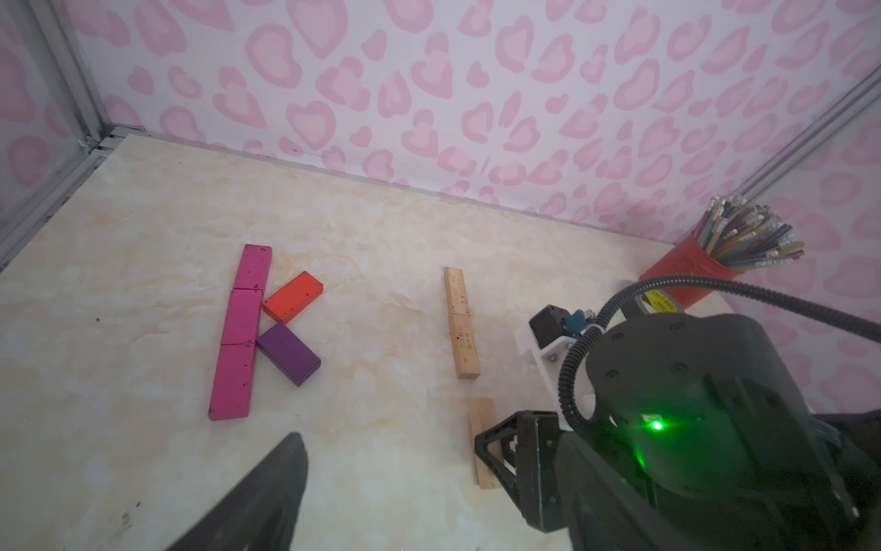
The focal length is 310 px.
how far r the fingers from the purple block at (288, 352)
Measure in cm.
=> 25.3
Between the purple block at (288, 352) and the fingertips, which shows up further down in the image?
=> the fingertips
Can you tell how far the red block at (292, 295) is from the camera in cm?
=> 34.2
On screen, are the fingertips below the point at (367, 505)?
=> no
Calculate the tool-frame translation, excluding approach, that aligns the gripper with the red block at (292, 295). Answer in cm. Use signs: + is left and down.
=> [15.3, 8.7]
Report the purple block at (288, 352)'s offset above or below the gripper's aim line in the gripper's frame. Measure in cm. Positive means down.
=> 11.5
